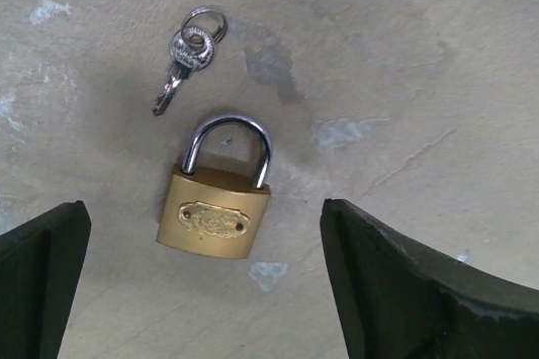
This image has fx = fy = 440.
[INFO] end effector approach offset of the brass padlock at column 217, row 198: 8 millimetres
